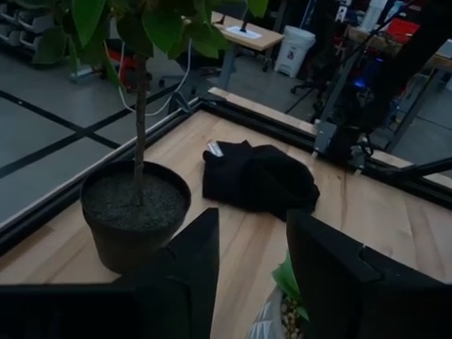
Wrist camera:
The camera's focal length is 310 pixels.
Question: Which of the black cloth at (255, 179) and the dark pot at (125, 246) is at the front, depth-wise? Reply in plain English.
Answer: Between the black cloth at (255, 179) and the dark pot at (125, 246), the one that comes first in depth is the dark pot.

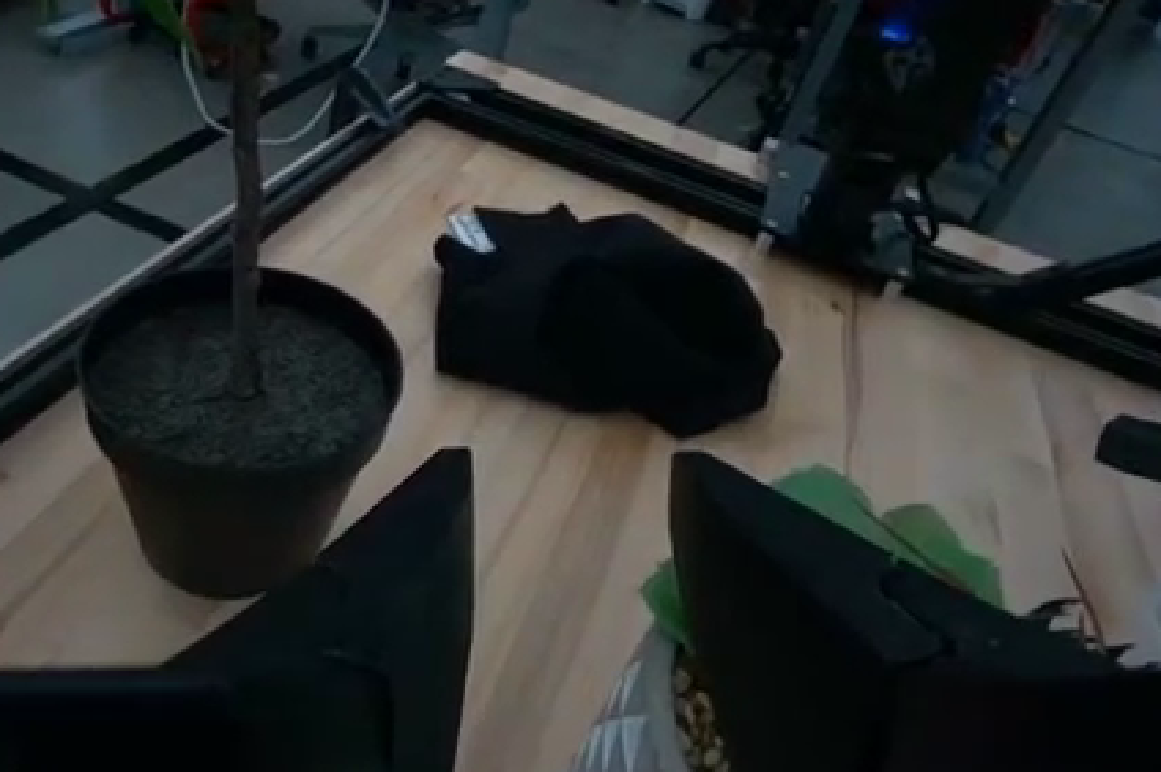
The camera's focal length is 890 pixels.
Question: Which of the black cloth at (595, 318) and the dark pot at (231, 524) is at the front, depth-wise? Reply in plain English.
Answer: Between the black cloth at (595, 318) and the dark pot at (231, 524), the one that comes first in depth is the dark pot.

